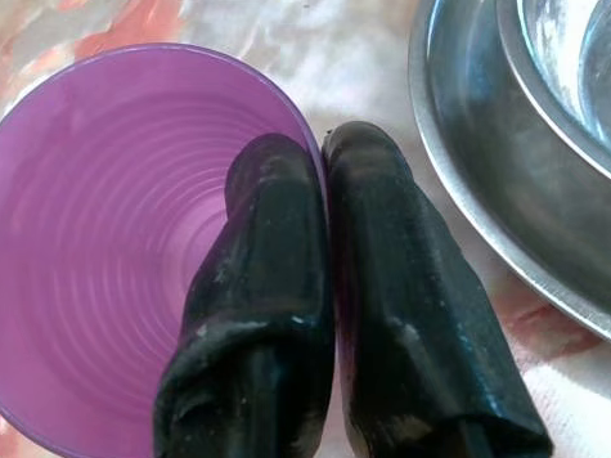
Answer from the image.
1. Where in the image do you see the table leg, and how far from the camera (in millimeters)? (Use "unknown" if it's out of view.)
unknown
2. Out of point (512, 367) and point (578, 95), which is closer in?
point (512, 367)
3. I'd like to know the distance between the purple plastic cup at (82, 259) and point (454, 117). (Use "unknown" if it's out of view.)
111 millimetres
